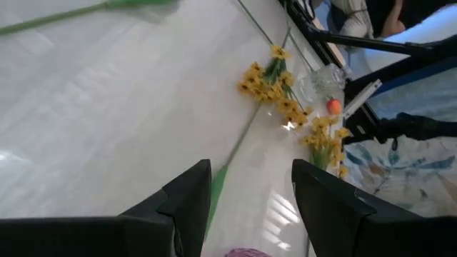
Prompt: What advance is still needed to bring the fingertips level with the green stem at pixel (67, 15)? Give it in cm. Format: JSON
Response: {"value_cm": 18.6}

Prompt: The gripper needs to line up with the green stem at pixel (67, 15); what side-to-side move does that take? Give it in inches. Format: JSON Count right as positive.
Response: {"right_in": -7.6}

